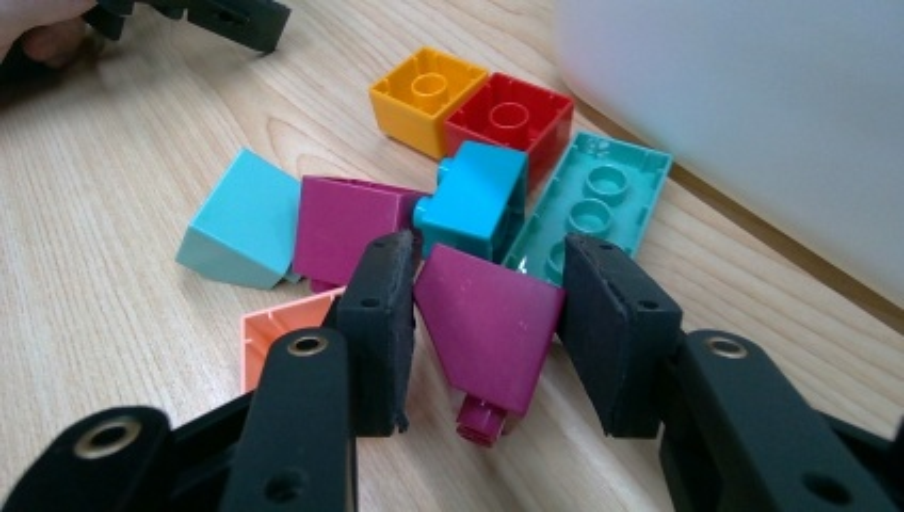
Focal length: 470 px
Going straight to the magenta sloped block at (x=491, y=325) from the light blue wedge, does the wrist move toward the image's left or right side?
right
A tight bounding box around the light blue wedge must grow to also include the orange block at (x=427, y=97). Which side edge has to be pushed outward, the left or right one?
right
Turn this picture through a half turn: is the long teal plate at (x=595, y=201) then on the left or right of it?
left
